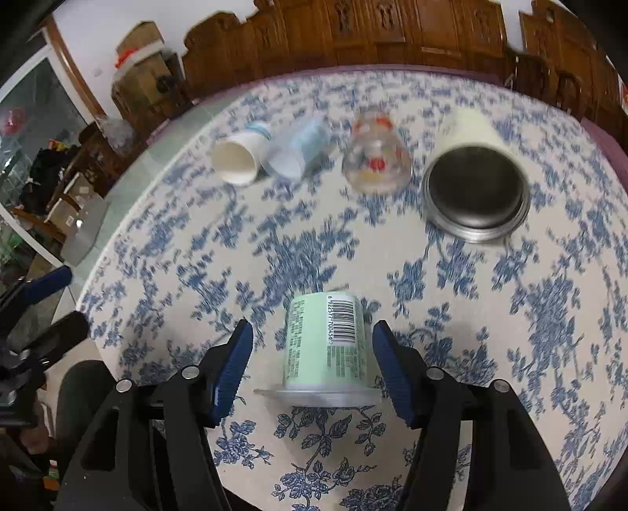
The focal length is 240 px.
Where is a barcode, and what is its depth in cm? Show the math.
Position in the image: (341, 309)
Edge pixels: (327, 319), (354, 319)
Size in pixels = 354 − 327 = 27 px
Real size ≈ 1.5 cm
Distance from the camera = focal length × real size / size in pixels = 240 × 1.5 / 27 = 13.3 cm
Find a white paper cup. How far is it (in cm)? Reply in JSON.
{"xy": [238, 157], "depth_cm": 27.5}
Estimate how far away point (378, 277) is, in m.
0.185
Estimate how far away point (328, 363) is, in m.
0.112
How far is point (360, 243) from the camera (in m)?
0.206
